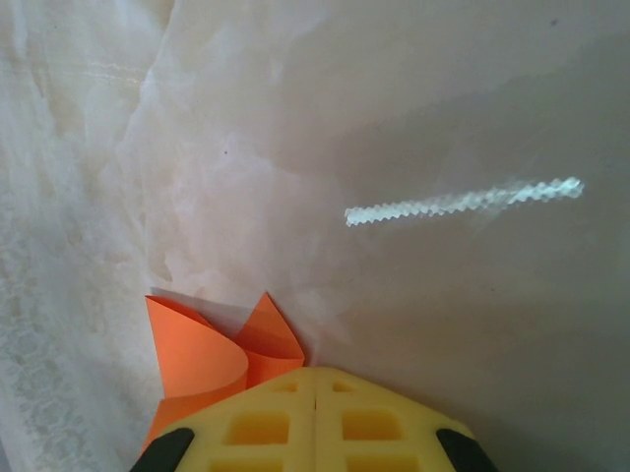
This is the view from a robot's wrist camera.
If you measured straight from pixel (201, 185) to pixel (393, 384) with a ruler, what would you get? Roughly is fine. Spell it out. seven centimetres
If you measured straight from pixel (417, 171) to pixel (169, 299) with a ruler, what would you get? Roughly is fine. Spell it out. ten centimetres
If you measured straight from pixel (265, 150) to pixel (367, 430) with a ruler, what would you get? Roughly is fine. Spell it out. six centimetres
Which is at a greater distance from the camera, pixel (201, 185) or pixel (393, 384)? pixel (201, 185)
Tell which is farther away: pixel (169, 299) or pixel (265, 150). pixel (169, 299)
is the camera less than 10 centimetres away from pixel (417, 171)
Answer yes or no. yes
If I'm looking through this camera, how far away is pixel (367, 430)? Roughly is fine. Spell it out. seven centimetres
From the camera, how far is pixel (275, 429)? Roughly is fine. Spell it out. seven centimetres
